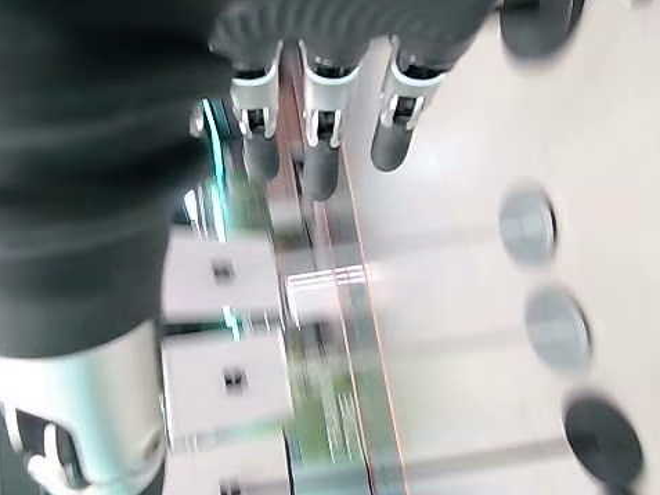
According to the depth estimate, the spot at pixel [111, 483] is 92 mm from the camera.
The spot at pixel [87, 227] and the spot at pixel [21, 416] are 52 mm apart.
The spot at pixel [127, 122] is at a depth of 58 mm.
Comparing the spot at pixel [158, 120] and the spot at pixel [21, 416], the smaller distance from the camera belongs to the spot at pixel [158, 120].
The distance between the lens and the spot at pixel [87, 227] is 65 mm.
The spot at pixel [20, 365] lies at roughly 76 mm from the camera.
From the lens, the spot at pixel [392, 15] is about 85 mm away.
